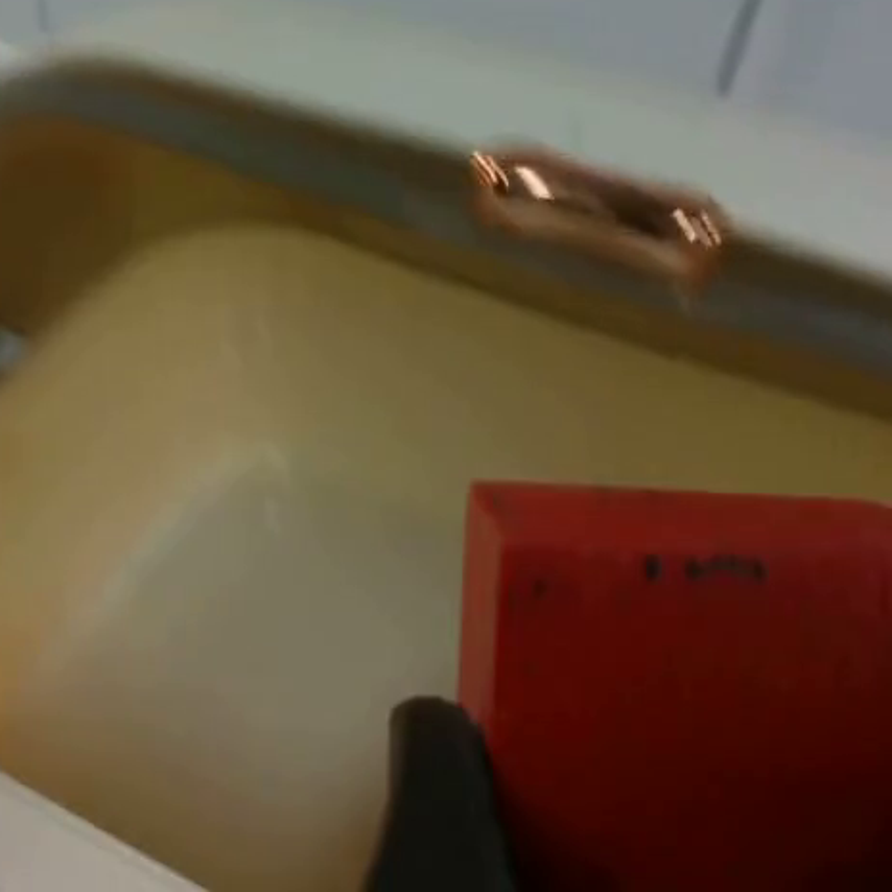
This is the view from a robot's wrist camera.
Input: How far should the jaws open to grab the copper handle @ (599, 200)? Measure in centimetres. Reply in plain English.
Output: The physical width of the copper handle @ (599, 200) comes out to 1.6cm.
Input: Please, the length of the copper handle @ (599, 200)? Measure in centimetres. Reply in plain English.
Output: The object referred to as the copper handle @ (599, 200) is roughly 5.1cm long.
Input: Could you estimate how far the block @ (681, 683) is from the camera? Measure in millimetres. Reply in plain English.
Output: The estimated depth of the block @ (681, 683) from the camera is 103mm.
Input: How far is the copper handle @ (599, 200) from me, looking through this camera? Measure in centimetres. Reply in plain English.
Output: The camera is separated from the copper handle @ (599, 200) by 22.5cm.
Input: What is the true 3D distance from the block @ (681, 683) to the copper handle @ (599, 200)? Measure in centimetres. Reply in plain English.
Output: The distance separating the block @ (681, 683) and the copper handle @ (599, 200) is roughly 14.2cm.
